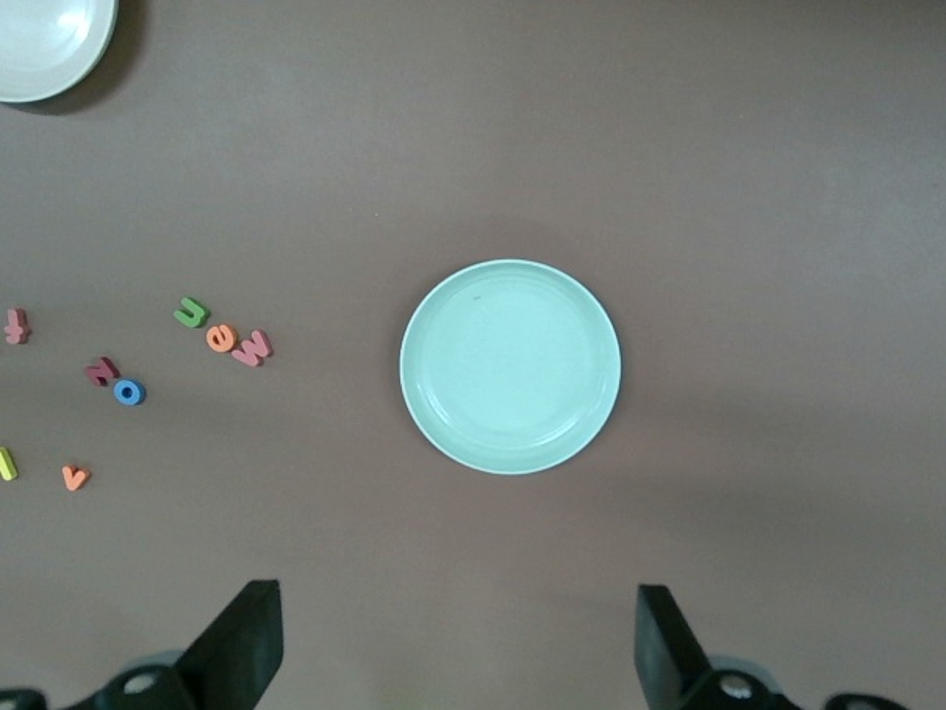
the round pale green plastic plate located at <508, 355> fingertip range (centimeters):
40.7
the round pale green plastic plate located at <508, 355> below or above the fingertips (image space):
above
